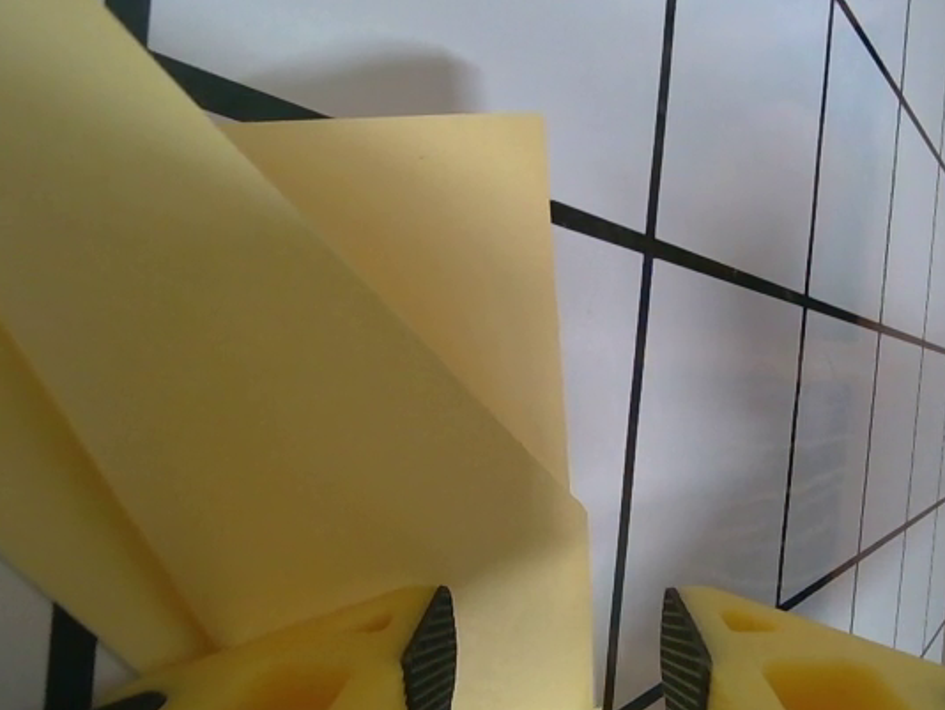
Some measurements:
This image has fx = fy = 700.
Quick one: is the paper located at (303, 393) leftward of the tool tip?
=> yes
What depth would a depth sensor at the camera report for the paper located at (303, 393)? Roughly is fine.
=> 83 mm
